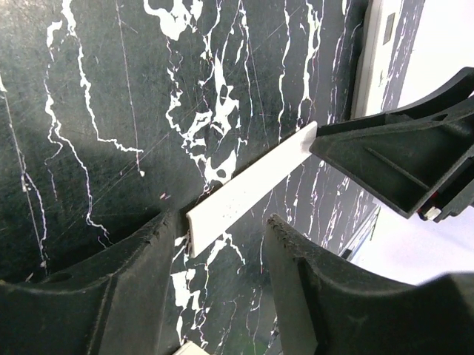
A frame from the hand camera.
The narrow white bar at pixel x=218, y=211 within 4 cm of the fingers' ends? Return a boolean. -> true
